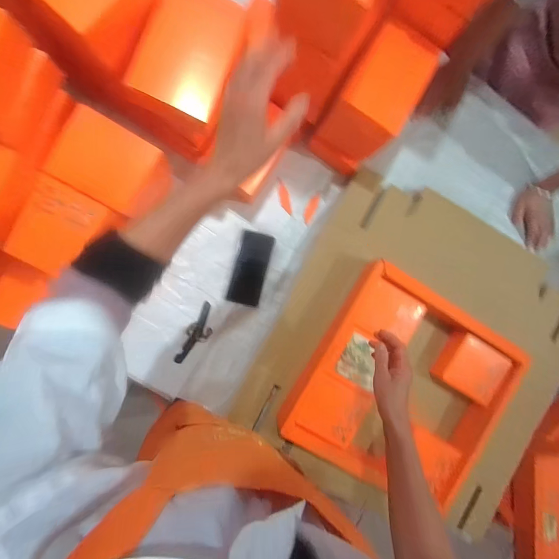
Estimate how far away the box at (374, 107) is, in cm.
59.0
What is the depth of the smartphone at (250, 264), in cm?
66.7
